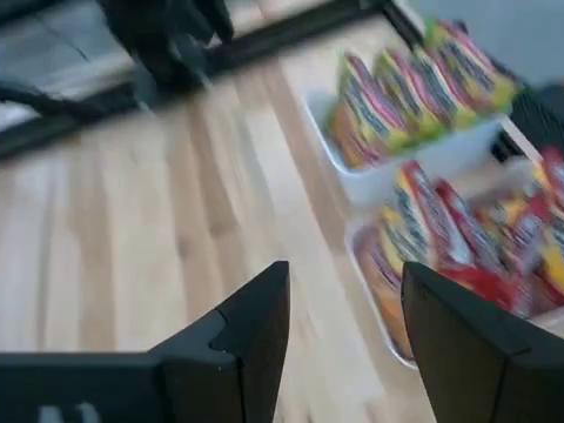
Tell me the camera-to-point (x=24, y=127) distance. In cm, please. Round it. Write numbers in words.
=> Sixty-eight centimetres
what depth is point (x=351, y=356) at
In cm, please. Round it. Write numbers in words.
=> Thirty-seven centimetres
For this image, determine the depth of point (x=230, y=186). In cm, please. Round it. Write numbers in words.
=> Fifty-two centimetres
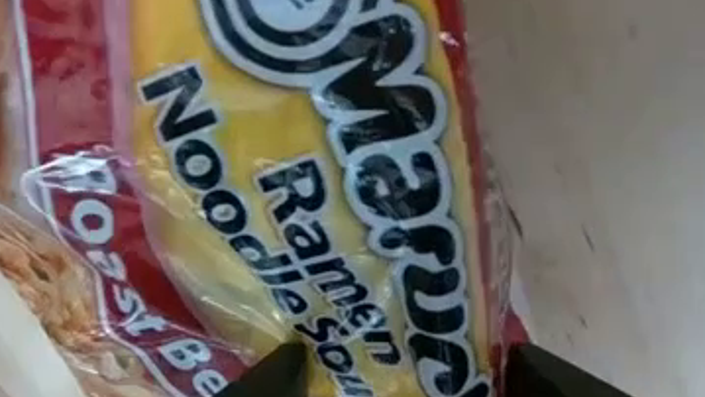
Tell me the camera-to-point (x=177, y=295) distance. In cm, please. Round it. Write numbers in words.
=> Ten centimetres
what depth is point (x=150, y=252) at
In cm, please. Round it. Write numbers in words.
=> Ten centimetres
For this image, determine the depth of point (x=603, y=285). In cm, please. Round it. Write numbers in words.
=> Thirteen centimetres
